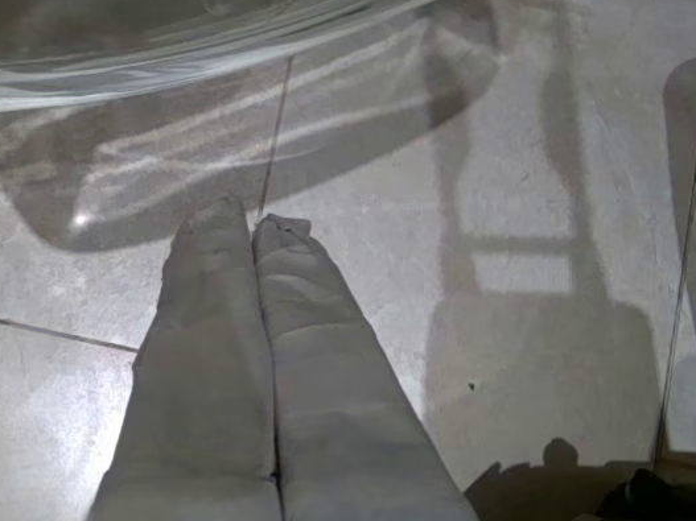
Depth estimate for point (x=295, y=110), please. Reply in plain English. Point (x=295, y=110) has a depth from the camera of 70.1 centimetres.
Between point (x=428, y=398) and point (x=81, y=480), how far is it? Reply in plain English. Going straight from point (x=81, y=480) to point (x=428, y=398) covers 27.6 centimetres.
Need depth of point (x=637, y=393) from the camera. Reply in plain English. From the lens, point (x=637, y=393) is about 72.6 centimetres away.
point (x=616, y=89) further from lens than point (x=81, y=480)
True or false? true
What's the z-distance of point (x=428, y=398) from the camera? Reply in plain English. The depth of point (x=428, y=398) is 69.2 centimetres.
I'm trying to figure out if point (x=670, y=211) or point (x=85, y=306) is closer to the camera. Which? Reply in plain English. Out of point (x=670, y=211) and point (x=85, y=306), closest to the camera is point (x=85, y=306).
